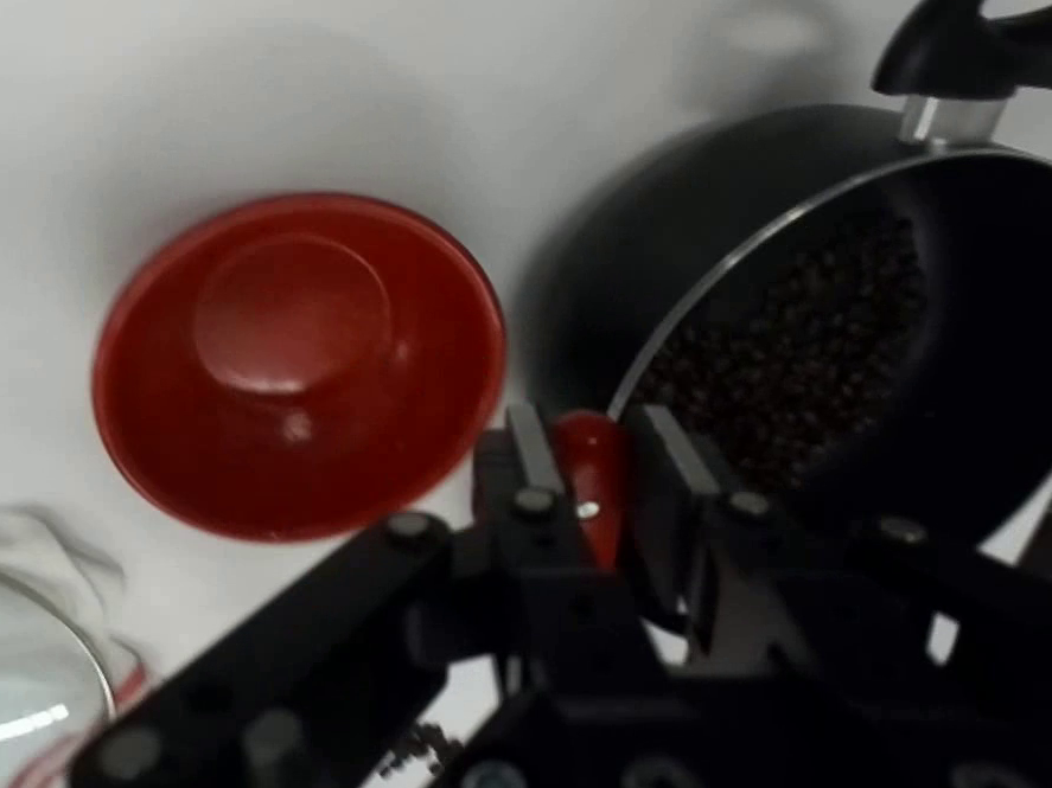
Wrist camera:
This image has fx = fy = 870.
What sign is the handle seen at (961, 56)'s horizontal offset from centre if leftward counts as positive, negative or positive? Answer: negative
If the photo were rotated a quarter turn clockwise, would the pot seen at (744, 198) end up nearer the bottom or top? Answer: bottom
After a vertical flip (top swapped with bottom), which half of the image would the red bowl seen at (301, 354) be in, left or right? Answer: left
